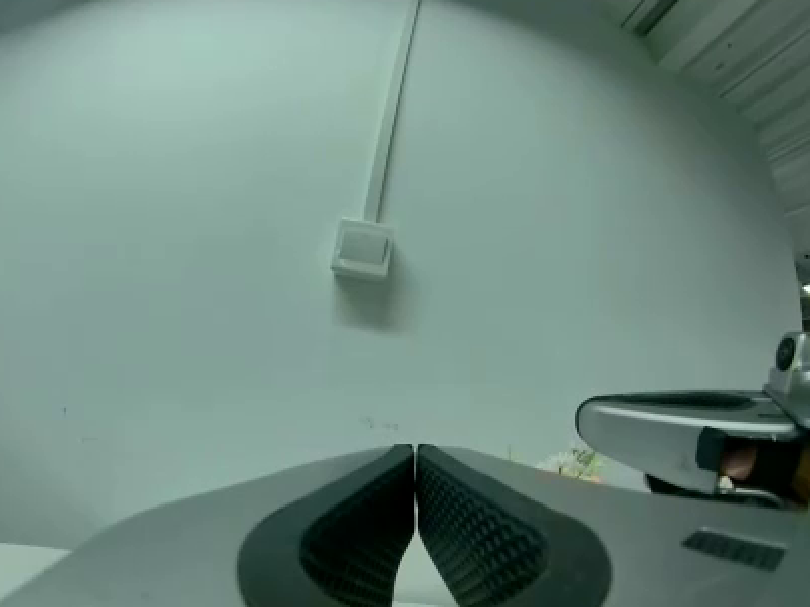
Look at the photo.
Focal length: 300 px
Tell me if the wall plate would slide into a 4 cm opening without touching the sides.
1: Yes 2: No
Answer:
2
Depth of the wall plate from the viewer?
1: 44.7 cm 2: 106.9 cm 3: 165.3 cm 4: 69.1 cm
Answer:
1
